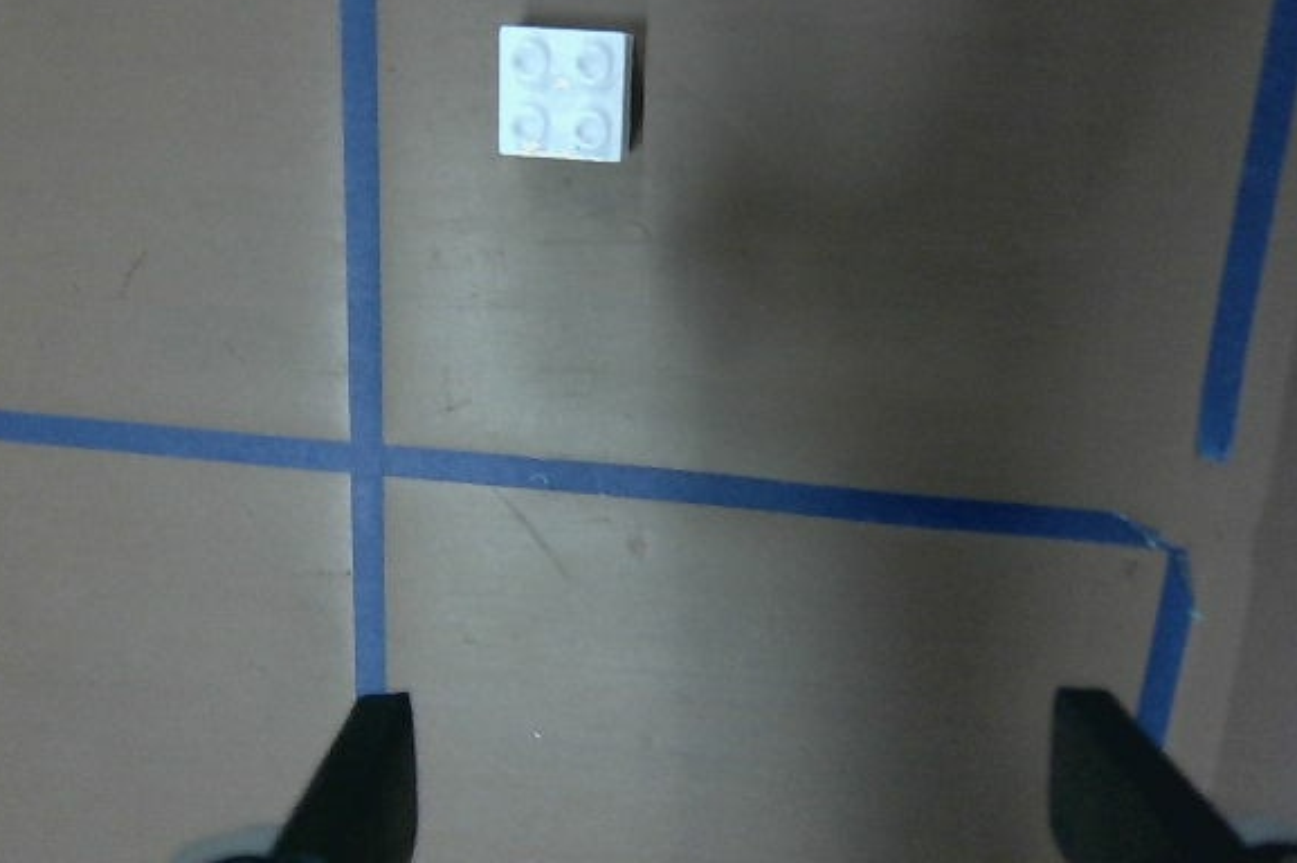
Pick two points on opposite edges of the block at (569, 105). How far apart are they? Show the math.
Actual size ≈ 3.4 cm
Endpoints: (569, 23), (569, 160)
Size in the image = 160 − 23 = 137 px
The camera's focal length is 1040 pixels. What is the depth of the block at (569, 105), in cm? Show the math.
Distance from the camera = focal length × actual size / size in the image = 1040 × 3.4 / 137 = 25.8 cm
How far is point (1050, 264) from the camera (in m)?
0.28
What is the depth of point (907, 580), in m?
0.31
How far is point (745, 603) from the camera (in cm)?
31.8
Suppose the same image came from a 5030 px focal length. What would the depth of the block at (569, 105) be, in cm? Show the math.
Distance from the camera = focal length × actual size / size in the image = 5030 × 3.4 / 137 = 124.8 cm
